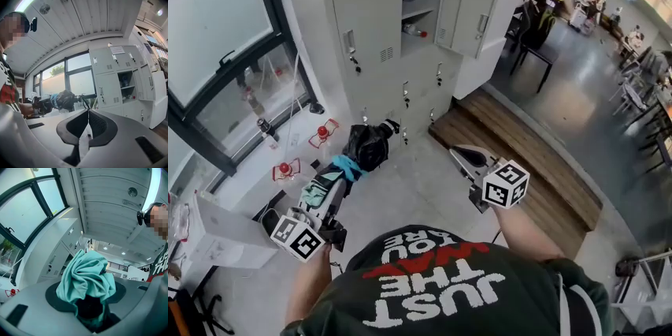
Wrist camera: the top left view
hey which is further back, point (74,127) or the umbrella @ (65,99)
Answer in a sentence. In terms of distance to the camera, between point (74,127) and the umbrella @ (65,99) the larger belongs to the umbrella @ (65,99).
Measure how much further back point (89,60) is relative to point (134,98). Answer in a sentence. From the camera, point (89,60) is more distant than point (134,98) by 99.2 centimeters.
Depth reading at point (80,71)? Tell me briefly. From the lens, point (80,71) is about 146.9 centimeters away.
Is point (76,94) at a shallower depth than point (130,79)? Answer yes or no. No.
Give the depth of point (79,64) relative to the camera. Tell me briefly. Point (79,64) lies at roughly 156.9 centimeters from the camera.
